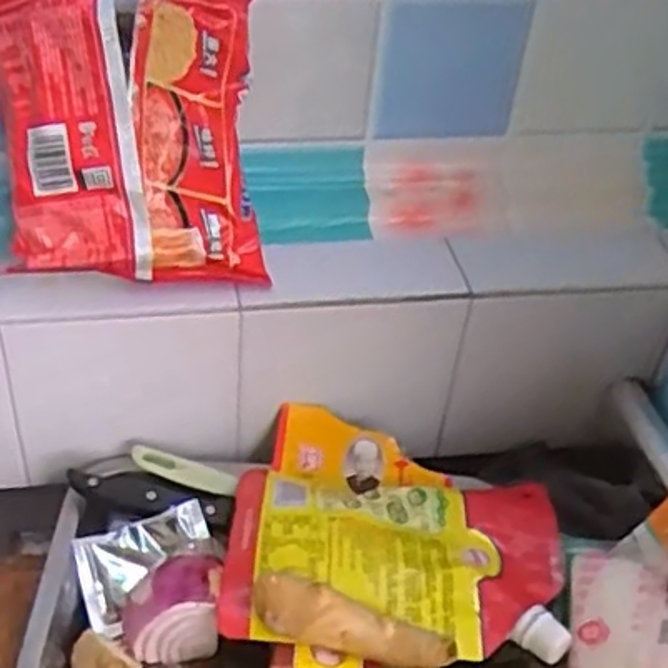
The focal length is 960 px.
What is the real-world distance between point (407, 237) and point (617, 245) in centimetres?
14.6

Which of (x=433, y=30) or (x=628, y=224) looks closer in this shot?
(x=433, y=30)

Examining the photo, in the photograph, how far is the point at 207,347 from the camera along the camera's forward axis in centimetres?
60.4

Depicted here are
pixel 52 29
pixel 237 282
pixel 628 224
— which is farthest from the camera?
pixel 628 224

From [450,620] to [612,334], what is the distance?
237mm

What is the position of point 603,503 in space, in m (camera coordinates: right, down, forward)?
(0.175, 0.111, 0.637)

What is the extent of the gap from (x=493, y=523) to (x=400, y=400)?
0.370 ft

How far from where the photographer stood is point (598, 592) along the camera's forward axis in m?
0.543

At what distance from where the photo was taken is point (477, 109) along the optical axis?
666 millimetres

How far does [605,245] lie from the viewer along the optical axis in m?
0.679

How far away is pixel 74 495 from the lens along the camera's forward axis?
60.9cm

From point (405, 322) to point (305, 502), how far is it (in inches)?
5.23

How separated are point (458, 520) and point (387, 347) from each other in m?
0.122

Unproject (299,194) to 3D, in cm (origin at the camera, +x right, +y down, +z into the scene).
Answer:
(-2.5, -9.6, 66.5)

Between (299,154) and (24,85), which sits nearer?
(24,85)

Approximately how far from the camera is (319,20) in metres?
0.622

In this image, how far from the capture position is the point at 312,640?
0.511 meters

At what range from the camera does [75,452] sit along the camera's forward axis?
640mm

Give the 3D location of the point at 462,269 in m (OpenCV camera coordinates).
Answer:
(0.084, -0.042, 0.645)

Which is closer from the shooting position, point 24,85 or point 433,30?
point 24,85

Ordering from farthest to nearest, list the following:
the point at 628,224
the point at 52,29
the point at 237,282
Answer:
the point at 628,224 > the point at 237,282 > the point at 52,29

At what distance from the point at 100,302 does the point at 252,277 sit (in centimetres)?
9.7

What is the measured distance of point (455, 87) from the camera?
65.4cm
